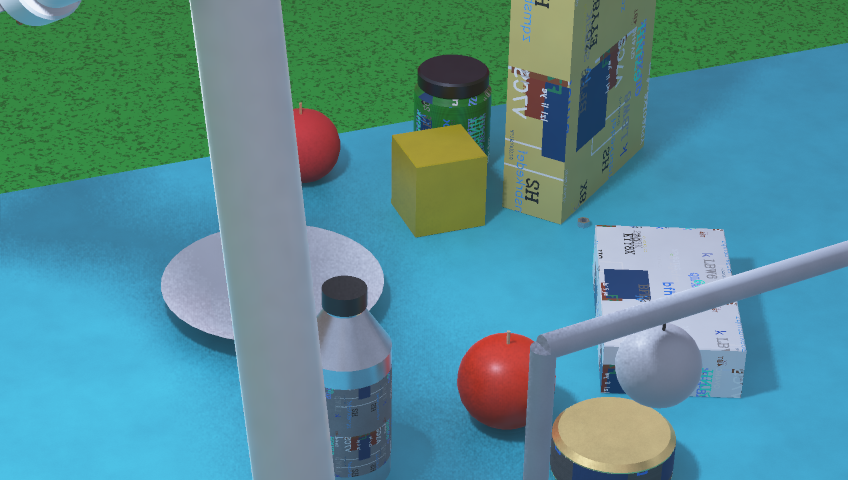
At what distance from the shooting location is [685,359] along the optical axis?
3.017 ft

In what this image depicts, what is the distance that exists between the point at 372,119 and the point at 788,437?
7.039 feet

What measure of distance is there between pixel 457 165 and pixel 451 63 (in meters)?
0.131

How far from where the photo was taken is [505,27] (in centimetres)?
378.8

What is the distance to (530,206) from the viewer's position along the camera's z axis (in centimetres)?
161.0

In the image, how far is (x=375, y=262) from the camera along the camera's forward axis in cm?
150.6

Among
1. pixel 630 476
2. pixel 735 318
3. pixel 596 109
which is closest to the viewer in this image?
pixel 630 476

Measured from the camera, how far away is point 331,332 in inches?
48.75

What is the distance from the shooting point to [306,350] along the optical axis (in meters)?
0.943

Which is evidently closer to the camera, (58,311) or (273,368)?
(273,368)

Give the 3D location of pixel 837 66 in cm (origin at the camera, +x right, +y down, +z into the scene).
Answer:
(40.9, -17.2, 187.6)

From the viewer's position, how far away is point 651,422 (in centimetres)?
130.6

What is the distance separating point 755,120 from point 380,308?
47.7 cm

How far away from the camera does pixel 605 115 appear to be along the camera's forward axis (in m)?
1.622

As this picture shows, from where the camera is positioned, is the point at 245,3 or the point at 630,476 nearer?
the point at 245,3

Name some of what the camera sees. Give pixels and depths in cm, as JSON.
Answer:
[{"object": "ball", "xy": [659, 366], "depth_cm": 91.6}, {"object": "box", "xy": [438, 180], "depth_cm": 155.9}]

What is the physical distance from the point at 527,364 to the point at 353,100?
221.6 centimetres

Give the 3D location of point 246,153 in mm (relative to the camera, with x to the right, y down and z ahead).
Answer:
(-84, -41, 897)
